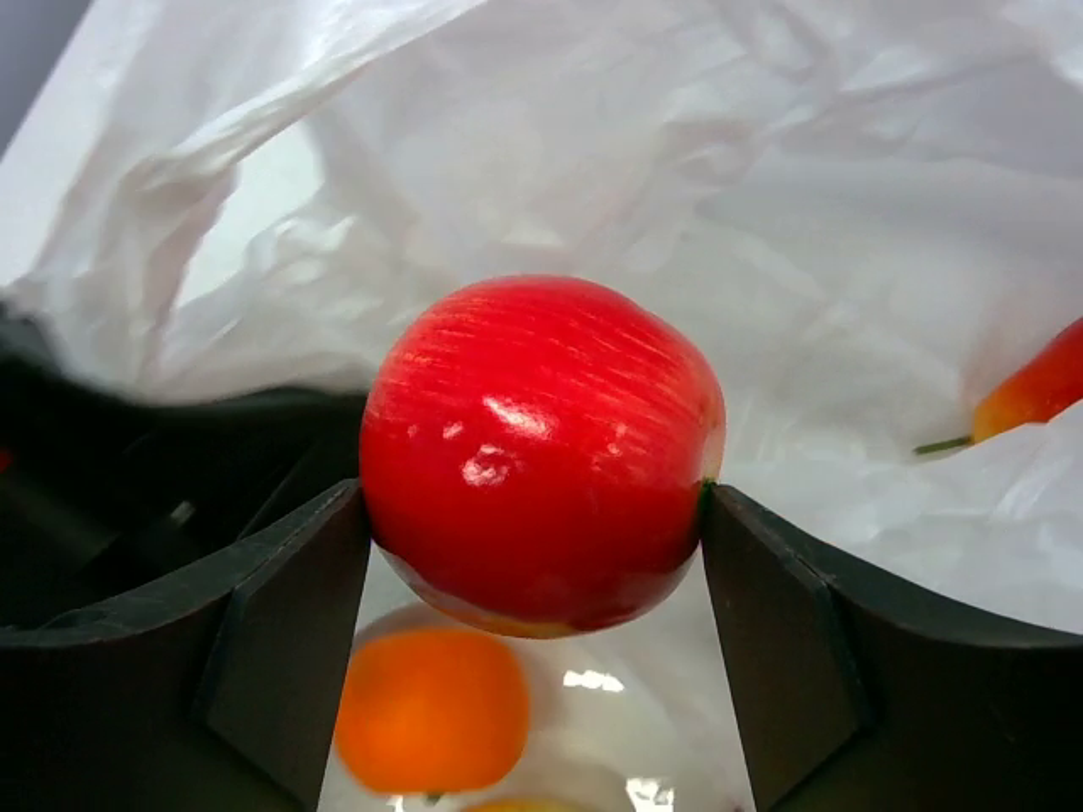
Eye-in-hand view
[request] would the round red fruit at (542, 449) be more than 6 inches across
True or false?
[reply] False.
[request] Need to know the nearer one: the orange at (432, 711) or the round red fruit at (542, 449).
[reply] The round red fruit, I think.
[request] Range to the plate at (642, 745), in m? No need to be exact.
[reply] Somewhere near 0.27 meters.
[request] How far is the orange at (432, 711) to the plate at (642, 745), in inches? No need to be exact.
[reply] Best guess: 4 inches.
